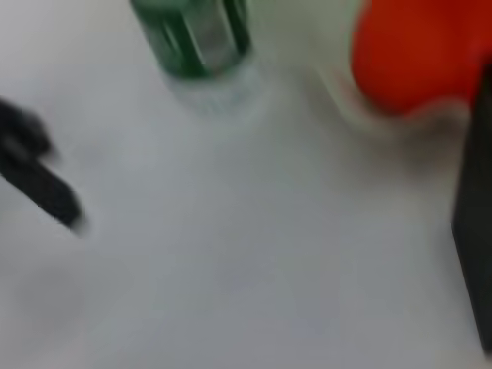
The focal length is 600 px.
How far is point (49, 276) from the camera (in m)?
0.334
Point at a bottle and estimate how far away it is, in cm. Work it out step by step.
Pixel: (200, 42)
Endpoints: (157, 60), (251, 43)
Size in pixels = √((251 - 157)² + (60 - 43)²) = 96 px
True size ≈ 5.3 cm
Distance from the camera = focal length × true size / size in pixels = 600 × 5.3 / 96 = 33.1 cm
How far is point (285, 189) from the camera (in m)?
0.336
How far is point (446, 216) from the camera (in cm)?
31.3
